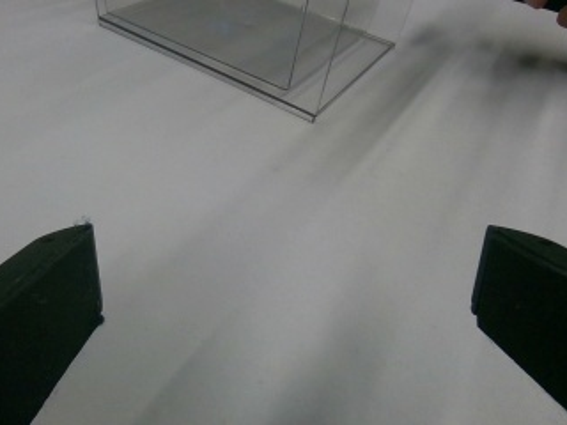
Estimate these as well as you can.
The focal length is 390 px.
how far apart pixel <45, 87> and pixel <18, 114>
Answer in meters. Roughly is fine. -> 0.03m.
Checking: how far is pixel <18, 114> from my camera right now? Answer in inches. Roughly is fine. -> 8in.
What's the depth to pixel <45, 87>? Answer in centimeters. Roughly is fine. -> 22cm.
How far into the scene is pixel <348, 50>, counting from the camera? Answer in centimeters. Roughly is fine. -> 32cm.
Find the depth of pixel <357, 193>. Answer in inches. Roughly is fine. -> 8in.
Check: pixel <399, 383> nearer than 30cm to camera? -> Yes.
